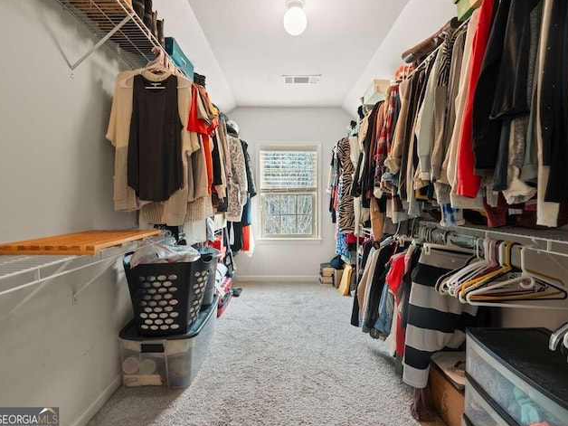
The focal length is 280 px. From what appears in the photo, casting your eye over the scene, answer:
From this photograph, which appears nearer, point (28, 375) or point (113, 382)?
point (28, 375)

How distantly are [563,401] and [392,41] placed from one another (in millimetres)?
2385

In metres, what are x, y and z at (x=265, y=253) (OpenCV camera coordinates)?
(-0.26, 0.58, 3.95)

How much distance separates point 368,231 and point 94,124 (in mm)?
1984

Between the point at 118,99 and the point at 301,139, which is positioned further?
the point at 301,139

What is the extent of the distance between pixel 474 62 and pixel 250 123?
10.8ft

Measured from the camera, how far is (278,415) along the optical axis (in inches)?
55.7

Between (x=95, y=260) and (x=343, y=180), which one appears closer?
(x=95, y=260)

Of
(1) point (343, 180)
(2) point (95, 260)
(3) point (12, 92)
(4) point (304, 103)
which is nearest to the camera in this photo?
(3) point (12, 92)

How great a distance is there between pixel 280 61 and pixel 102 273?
7.64 ft

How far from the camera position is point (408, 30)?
2009 millimetres

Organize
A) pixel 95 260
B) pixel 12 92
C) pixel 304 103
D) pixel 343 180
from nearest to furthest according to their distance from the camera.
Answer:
pixel 12 92 → pixel 95 260 → pixel 343 180 → pixel 304 103

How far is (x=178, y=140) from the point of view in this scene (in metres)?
1.43

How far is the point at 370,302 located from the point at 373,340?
57 centimetres

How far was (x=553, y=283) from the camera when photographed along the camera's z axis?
1.00m

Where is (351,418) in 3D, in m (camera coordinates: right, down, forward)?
(0.34, 1.03, 1.39)

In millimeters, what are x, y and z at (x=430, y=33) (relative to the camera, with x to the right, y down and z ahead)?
(997, -1222, 1892)

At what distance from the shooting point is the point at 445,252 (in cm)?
136

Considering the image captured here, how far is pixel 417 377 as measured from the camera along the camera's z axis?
136 centimetres

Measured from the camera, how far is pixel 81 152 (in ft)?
4.33

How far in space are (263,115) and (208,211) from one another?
2612mm

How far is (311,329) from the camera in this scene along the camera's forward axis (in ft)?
7.82

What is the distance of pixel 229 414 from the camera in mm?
1421
